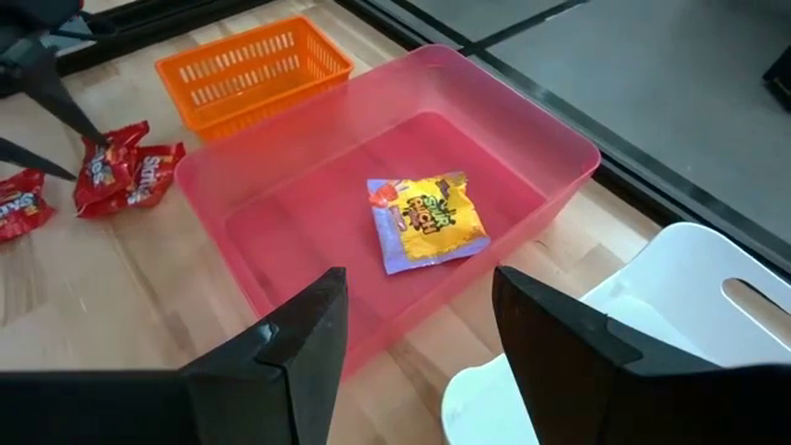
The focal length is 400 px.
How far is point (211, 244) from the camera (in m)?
0.320
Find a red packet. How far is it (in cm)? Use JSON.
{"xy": [26, 210], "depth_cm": 32.5}
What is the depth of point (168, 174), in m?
0.349
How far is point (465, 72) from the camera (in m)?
0.365
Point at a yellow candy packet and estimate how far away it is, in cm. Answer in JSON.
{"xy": [429, 226], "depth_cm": 31.2}
